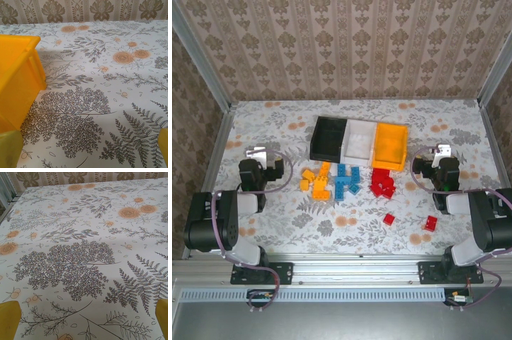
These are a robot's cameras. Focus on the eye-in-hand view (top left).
Is the separation between the orange-yellow rectangular plastic bin at pixel (11, 88) and the tool tip below 15 cm? (Y/N)
Y
